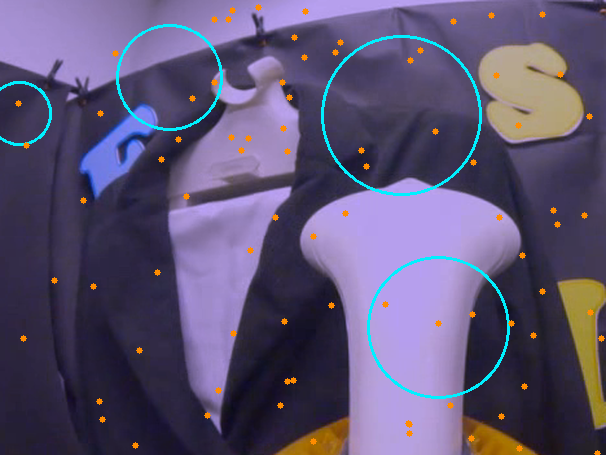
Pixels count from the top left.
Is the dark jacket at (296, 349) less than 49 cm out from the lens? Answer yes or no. yes
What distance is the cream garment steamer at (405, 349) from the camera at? 11.3 cm
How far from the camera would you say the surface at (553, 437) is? 20.7 cm
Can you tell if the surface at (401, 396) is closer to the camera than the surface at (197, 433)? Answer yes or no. yes
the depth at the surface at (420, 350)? 11.2 cm
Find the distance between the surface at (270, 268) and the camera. 26.3 cm
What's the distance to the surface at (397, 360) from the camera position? 11.2 cm
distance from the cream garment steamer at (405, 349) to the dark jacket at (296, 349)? 15.1 cm
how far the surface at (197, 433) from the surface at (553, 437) 24.8 cm
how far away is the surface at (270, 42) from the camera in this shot 95.1 cm
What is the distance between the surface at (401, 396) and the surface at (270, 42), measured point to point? 103.6 cm
